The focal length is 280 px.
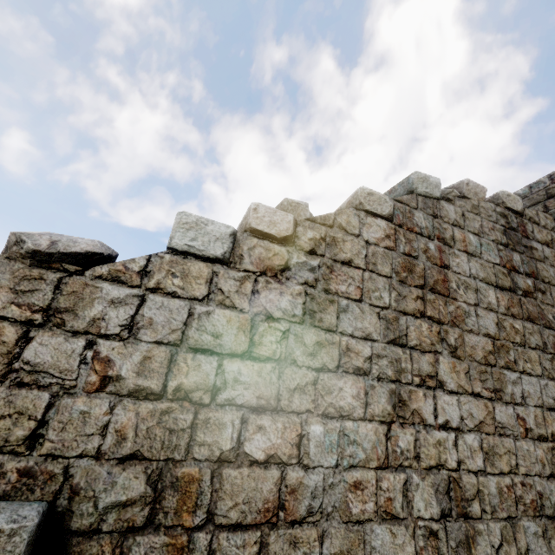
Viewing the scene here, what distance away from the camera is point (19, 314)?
7.47ft

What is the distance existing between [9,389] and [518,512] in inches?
231

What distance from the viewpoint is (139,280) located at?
2713 mm

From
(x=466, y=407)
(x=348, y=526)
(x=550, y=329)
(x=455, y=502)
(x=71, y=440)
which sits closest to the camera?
(x=71, y=440)

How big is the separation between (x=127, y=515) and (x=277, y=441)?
134 centimetres

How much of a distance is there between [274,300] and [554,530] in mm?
4999

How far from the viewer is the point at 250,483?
258 centimetres

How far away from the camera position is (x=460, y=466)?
3.55 m

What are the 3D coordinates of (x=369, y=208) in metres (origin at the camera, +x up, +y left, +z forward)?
(1.06, -1.42, 4.26)

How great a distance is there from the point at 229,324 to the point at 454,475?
342 centimetres

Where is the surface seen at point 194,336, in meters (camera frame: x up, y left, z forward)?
(-0.59, 0.82, 2.76)

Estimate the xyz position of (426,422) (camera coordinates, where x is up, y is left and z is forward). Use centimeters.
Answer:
(-186, -191, 356)

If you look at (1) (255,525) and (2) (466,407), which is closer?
(1) (255,525)

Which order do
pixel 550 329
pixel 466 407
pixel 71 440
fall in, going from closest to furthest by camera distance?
pixel 71 440 < pixel 466 407 < pixel 550 329

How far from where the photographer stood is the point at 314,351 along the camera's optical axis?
10.6ft

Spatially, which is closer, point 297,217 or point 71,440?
point 71,440

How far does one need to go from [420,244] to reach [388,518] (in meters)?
3.67

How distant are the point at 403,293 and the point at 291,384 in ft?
7.21

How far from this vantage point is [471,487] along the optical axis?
11.5 feet

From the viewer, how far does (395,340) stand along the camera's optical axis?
3750 mm

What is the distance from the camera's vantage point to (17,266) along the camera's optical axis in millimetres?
2367

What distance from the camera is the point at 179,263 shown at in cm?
291

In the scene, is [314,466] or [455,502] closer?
[314,466]
